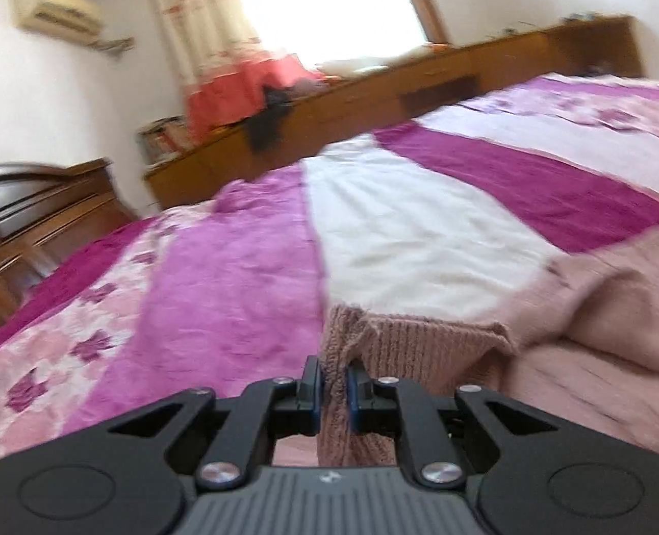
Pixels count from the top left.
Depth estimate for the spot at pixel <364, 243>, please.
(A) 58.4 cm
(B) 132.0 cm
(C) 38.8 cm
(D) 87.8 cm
(A) 58.4 cm
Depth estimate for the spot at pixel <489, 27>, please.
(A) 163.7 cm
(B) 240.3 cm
(B) 240.3 cm
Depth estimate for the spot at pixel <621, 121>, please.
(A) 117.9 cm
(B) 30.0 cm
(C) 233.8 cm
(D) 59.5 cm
(D) 59.5 cm
